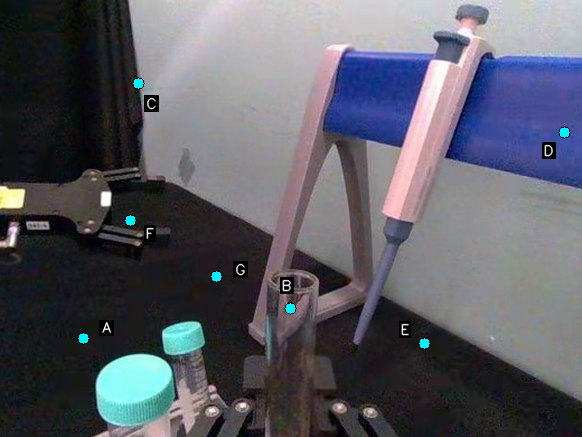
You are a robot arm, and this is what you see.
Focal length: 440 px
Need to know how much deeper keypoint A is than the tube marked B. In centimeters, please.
28 centimeters
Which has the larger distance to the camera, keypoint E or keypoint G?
keypoint G
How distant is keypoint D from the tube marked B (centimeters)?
20 centimeters
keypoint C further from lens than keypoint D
yes
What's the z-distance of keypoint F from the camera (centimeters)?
72 centimeters
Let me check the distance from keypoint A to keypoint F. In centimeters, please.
34 centimeters
